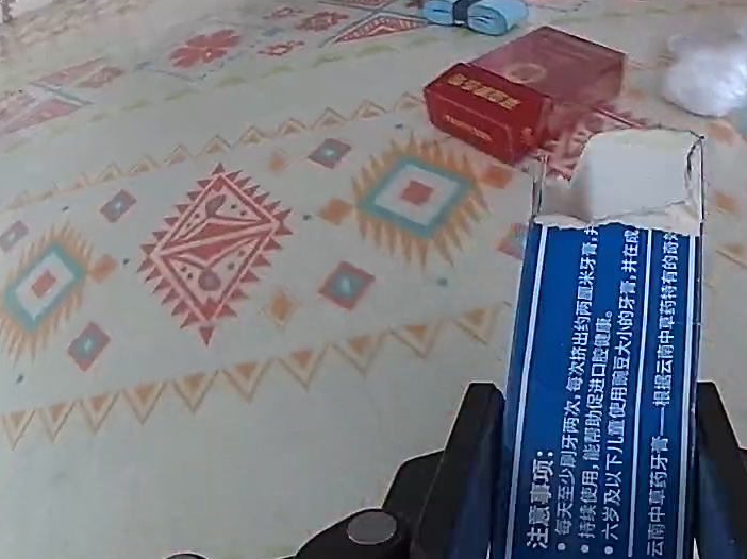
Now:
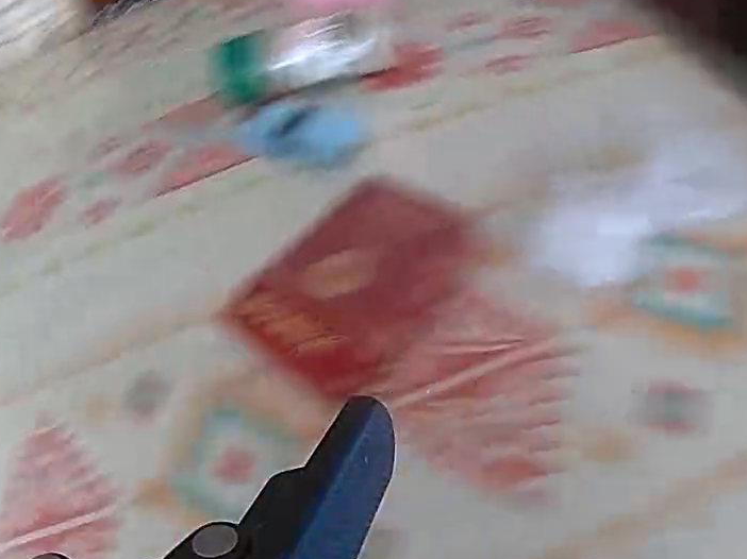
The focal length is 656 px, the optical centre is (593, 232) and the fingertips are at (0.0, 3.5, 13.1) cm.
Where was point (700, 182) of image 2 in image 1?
out of view
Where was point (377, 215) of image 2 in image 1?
[551, 44]
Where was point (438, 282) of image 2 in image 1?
[599, 90]
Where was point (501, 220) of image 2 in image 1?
[637, 76]
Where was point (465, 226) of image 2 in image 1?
[622, 62]
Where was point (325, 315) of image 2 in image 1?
[517, 90]
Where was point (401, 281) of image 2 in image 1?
[573, 83]
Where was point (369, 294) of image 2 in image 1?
[548, 86]
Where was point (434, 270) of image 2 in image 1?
[597, 81]
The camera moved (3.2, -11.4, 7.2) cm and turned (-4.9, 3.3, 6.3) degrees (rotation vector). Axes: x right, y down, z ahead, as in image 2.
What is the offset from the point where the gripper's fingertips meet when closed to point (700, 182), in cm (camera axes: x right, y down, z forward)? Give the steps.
Match in image 1: out of view, so can't triangulate
Estimated depth ≈ 29.9 cm
Right of the camera = (x - centre x) × depth / focal length = (700 - 593) × 29.9 / 656 = 4.9 cm
Down from the camera = (y - centre y) × depth / focal length = (182 - 232) × 29.9 / 656 = -2.3 cm
From the fingertips = (right, down, depth) - fingertips = (4.9, -2.3, 29.9) - (0.0, 3.5, 13.1) = (4.9, -5.8, 16.8) cm
If I closed now, would that point be between the fingertips? no
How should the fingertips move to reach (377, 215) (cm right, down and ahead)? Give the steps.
Match in image 1: (551, 44)
Lens distortion: small
With the camera's turn undone = (551, 44) rotated by (4.9, -3.3, -6.3) degrees = (487, -12)
Disparity in y = -12 - 215 = -227 px
Pixels from centre = -12 - 232 = -244 px
Depth = (focal length × move down - pixels from centre × move ahead) / disparity = (656 × (-11.4) - (-244) × 7.2) / (-227) = (-7478.4 - (-1756.8)) / (-227) = -5721.6 / (-227) = 25.2 cm
Right of the camera ≈ -8.6 cm
Down from the camera ≈ -0.7 cm
From the fingertips = (right, down, depth) - fingertips = (-8.6, -0.7, 25.2) - (0.0, 3.5, 13.1) = (-8.6, -4.2, 12.1) cm
If I closed now, would that point be between the fingertips? no
